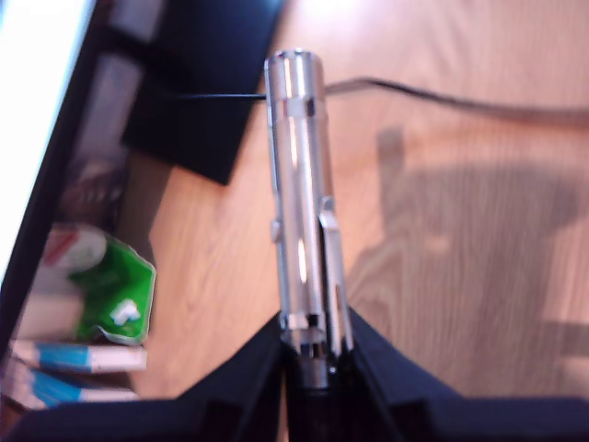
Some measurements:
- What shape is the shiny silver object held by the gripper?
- A long, slim cylinder
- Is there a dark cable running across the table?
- Yes, a thin dark cable runs across the table.
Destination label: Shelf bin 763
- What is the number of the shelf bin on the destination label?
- The shelf bin number is 763.
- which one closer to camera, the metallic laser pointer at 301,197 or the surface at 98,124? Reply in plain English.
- The metallic laser pointer at 301,197 and the surface at 98,124 differ in depth, and the closer of them is the metallic laser pointer at 301,197.
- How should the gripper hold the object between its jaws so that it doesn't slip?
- Grip firmly, as it's smooth
